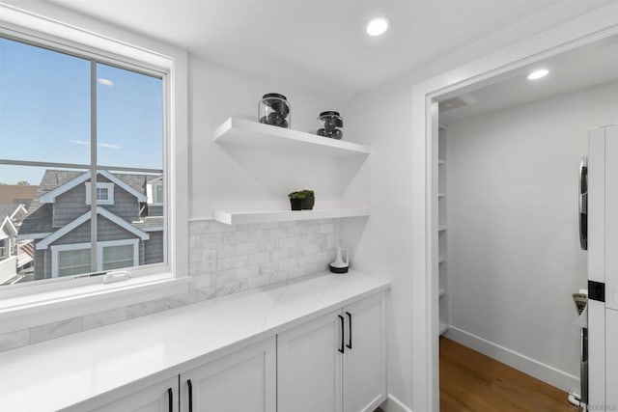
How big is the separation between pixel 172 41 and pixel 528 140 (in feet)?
8.82

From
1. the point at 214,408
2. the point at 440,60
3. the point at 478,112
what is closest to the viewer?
the point at 214,408

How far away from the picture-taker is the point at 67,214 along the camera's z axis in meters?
1.23

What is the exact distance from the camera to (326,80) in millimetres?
1764

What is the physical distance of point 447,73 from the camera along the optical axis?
1.45 meters

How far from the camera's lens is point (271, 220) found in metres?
1.44

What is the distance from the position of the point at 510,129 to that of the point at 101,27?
9.57 ft

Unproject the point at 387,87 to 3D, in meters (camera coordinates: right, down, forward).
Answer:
(0.56, -0.84, 1.78)

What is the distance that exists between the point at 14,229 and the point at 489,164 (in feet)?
10.7

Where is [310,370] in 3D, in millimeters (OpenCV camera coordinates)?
(8, 882, 1349)

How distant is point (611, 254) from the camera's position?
43.7 inches

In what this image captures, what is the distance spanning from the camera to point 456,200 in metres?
2.58

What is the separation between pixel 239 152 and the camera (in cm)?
165

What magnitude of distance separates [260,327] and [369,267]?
1.02 m

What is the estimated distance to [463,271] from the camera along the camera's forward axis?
100 inches

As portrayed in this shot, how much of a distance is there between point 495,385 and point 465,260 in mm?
1030

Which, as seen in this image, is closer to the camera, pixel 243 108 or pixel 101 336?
pixel 101 336

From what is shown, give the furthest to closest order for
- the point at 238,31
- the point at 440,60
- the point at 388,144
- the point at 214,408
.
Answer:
the point at 388,144 > the point at 440,60 > the point at 238,31 > the point at 214,408

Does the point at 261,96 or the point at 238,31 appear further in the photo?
the point at 261,96

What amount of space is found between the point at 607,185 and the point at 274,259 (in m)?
1.76

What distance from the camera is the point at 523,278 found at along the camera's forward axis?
2.16m

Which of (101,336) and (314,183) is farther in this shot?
(314,183)

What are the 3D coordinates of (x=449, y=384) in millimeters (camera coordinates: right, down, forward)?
(1132, 1440, 2035)
